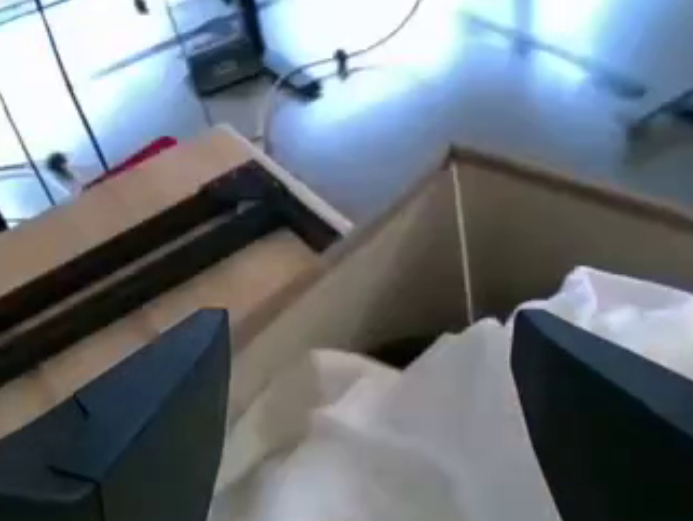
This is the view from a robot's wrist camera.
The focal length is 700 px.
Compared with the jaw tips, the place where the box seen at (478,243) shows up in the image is higher.
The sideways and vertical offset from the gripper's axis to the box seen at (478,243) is 0.069 metres right and 0.067 metres down.
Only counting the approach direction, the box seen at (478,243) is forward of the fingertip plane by 0.197 metres.
